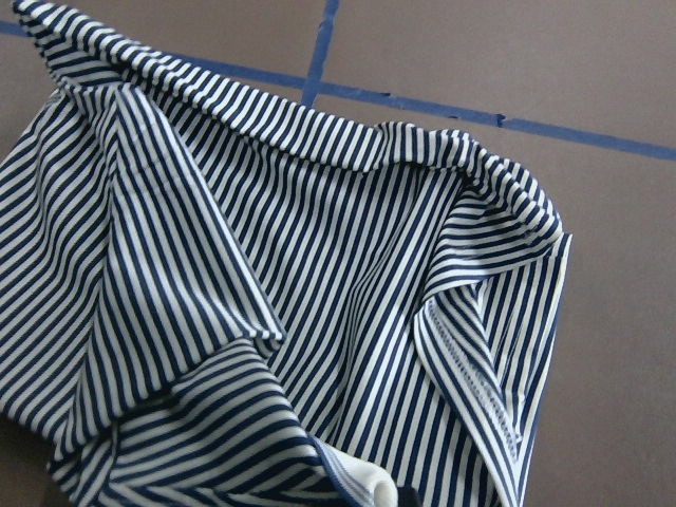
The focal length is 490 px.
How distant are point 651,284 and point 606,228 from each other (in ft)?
0.135

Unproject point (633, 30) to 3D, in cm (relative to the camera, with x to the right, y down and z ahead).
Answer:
(22.1, -16.7, 36.6)

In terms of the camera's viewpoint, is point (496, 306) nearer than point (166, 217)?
No

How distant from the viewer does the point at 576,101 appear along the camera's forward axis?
0.337 metres

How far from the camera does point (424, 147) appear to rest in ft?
0.892

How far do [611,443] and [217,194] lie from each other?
253 mm

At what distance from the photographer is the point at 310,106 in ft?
1.064

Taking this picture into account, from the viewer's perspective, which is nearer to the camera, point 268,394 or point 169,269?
point 268,394

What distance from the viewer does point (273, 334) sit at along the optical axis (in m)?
0.218

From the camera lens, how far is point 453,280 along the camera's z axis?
0.249m

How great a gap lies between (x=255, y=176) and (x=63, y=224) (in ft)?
0.344

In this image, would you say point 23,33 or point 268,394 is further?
point 23,33

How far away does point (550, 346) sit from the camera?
0.872 ft

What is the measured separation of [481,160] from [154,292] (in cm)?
18.0

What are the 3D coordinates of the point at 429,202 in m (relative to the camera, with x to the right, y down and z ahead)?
(0.050, -0.027, 0.270)

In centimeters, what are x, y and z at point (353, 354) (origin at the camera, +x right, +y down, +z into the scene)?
(0.7, 5.0, 23.8)

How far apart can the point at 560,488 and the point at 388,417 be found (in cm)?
9.8

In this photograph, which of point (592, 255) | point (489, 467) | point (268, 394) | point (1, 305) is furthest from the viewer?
point (592, 255)

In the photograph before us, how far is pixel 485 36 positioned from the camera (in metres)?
0.356

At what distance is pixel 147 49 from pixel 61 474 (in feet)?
0.756

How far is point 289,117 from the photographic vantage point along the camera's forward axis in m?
0.293

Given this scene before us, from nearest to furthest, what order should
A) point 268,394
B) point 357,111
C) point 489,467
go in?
point 268,394 → point 489,467 → point 357,111

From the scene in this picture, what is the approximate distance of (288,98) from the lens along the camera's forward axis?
1.068 ft
